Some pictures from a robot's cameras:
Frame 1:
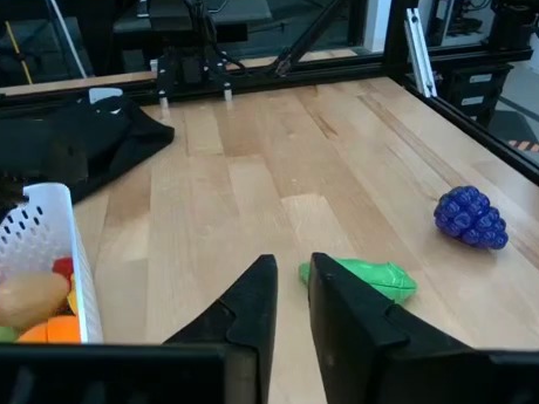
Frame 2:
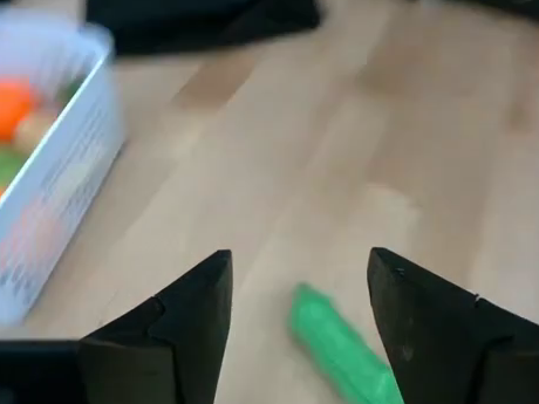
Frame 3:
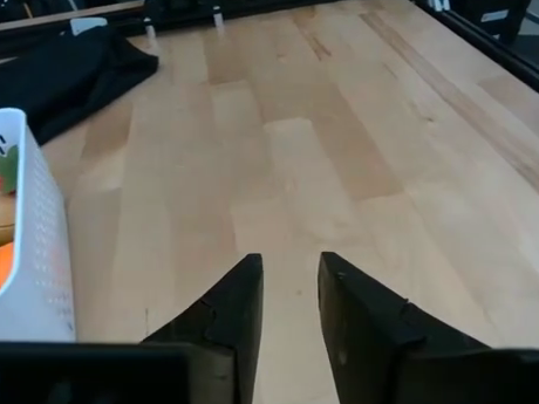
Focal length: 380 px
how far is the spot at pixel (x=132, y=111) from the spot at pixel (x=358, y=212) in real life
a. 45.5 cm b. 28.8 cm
b. 28.8 cm
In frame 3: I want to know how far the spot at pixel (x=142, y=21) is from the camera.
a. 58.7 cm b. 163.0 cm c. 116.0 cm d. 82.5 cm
a. 58.7 cm
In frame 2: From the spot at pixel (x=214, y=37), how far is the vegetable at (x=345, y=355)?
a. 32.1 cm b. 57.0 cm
a. 32.1 cm
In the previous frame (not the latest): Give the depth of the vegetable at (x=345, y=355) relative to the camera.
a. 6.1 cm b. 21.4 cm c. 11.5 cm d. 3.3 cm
b. 21.4 cm
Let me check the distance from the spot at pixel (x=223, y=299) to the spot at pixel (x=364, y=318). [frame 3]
2.7 cm
